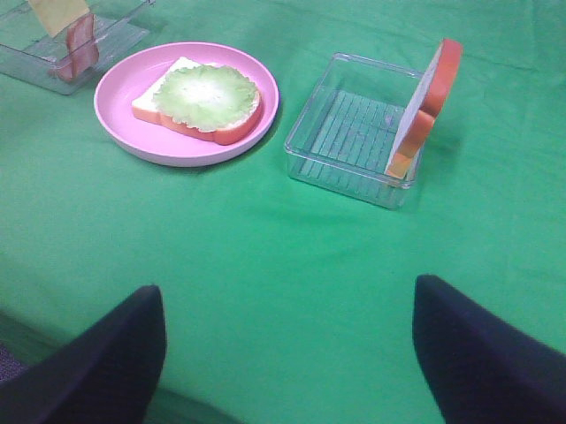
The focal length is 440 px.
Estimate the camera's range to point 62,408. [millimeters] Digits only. 67
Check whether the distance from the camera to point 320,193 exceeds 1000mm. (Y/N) N.
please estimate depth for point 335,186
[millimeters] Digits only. 457
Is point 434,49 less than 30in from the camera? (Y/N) Y.
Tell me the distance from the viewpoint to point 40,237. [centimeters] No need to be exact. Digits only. 41
